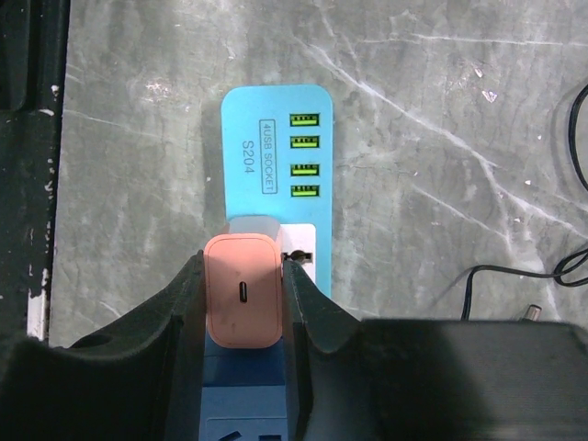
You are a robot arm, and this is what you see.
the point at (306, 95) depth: 171 millimetres
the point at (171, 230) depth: 215 millimetres
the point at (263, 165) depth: 177 millimetres
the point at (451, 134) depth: 206 millimetres
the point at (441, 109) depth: 203 millimetres
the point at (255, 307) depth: 140 millimetres
